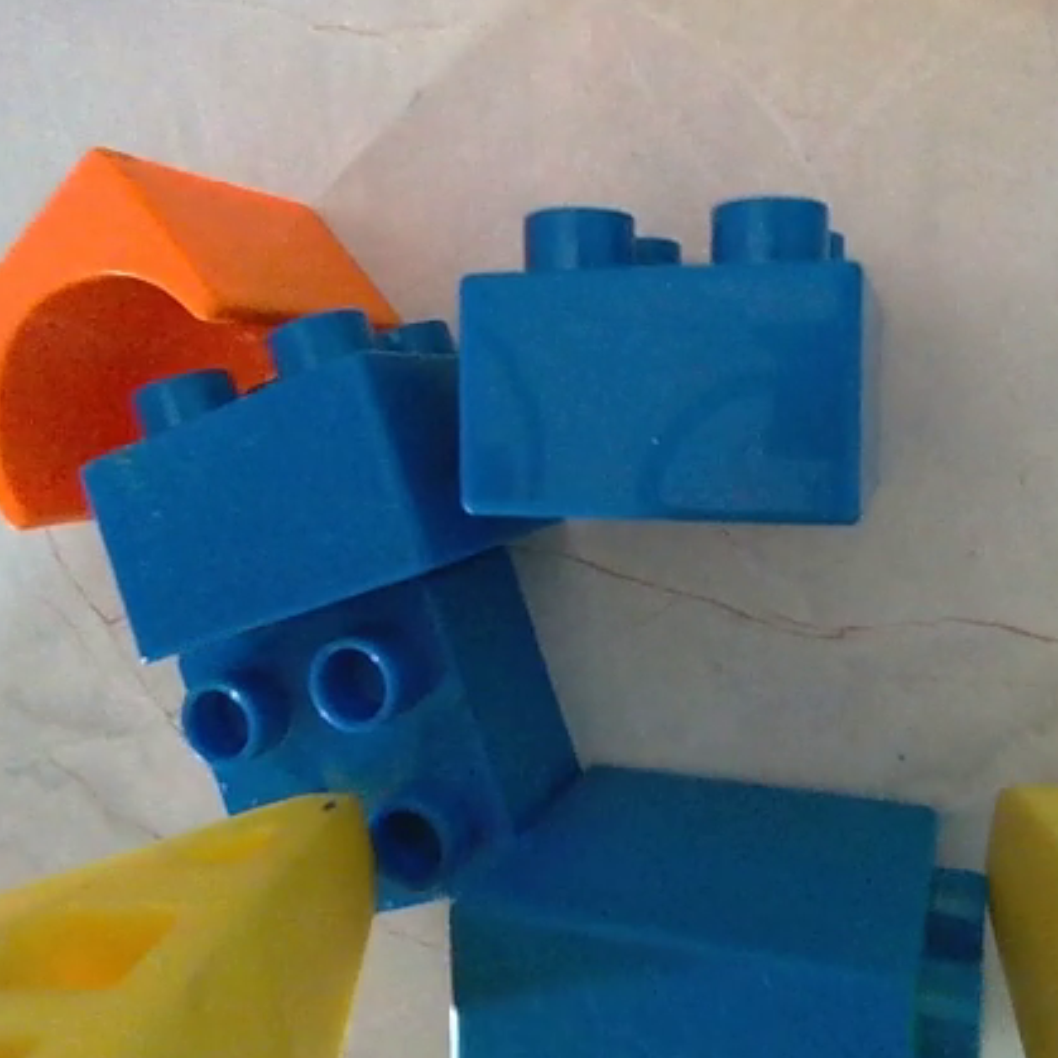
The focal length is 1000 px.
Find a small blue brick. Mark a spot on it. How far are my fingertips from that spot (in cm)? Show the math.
Where the fingertips would meet: pixel (675, 842), depth ≈ 9.3 cm
Small blue brick: pixel (405, 698), depth ≈ 9.2 cm
Ahead = object depth - fingertip depth = 9.2 - 9.3 = -0.1 cm
Right of the fingertips ≈ -2.5 cm
Down from the fingertips ≈ -1.4 cm
Total distance = √(ahead² + right² + down²) = √((-0.1)² + (-2.5)² + (-1.4)²) = 2.9 cm
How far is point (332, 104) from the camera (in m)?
0.114
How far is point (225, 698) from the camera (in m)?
0.099
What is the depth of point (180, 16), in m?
0.119
